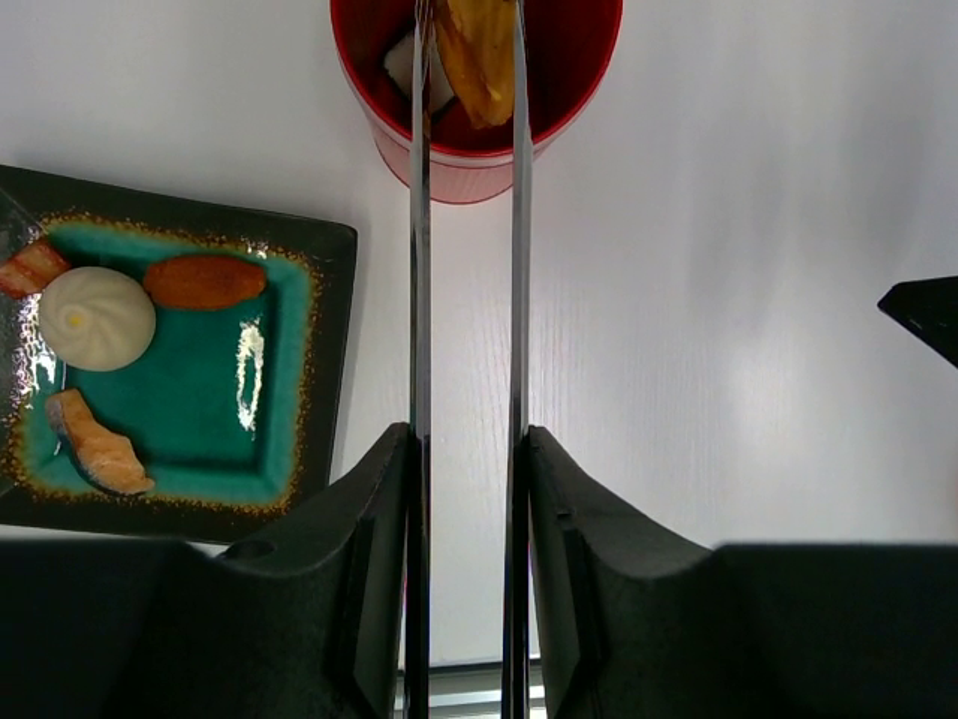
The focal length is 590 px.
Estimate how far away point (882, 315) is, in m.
0.399
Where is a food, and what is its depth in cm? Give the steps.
Position in the image: (98, 315)
Opposite edges: (97, 267), (97, 370)
Apparent size = 370 - 267 = 103 px
True size ≈ 5.7 cm
Depth = focal length · true size / apparent size = 590 · 5.7 / 103 = 32.7 cm
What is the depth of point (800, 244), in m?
0.385
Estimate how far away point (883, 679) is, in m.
0.029
